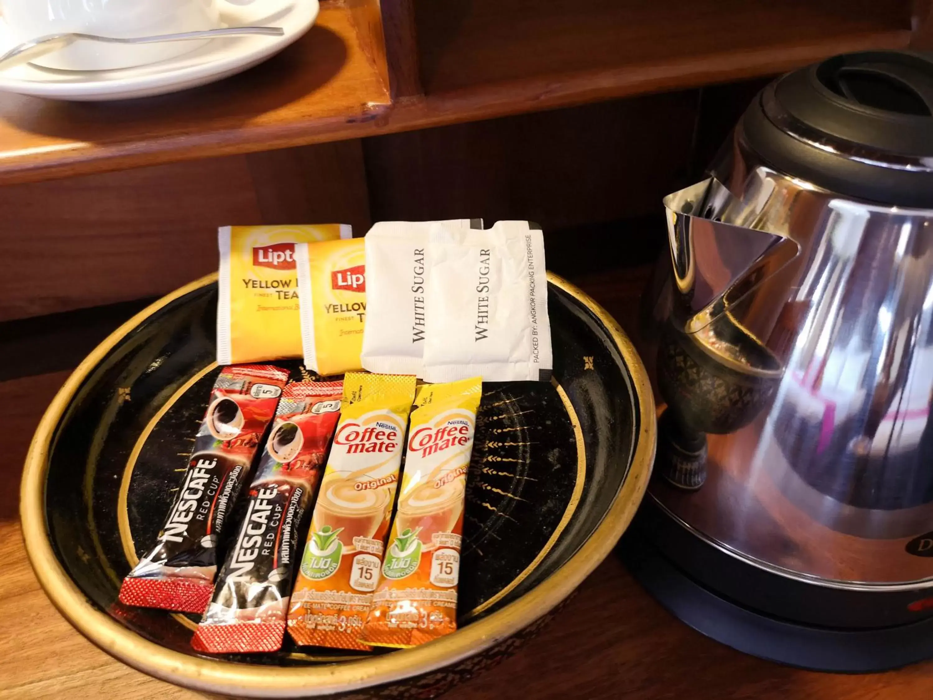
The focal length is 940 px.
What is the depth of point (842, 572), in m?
0.325
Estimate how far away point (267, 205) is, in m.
0.466
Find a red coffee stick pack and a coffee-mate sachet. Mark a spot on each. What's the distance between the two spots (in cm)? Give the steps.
Red coffee stick pack: at (271, 525), depth ≈ 32.4 cm
Coffee-mate sachet: at (351, 512), depth ≈ 32.7 cm
Difference in the image plane ≈ 2.7 cm
Depth difference = 32.7 - 32.4 = 0.3 cm
Total distance = √(difference in the image plane² + depth difference²) = √(2.7² + 0.3²) = 2.7 cm
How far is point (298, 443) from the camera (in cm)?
35.4
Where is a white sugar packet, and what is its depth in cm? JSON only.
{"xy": [487, 305], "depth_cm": 37.5}
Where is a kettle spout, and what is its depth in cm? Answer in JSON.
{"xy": [717, 252], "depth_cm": 31.0}
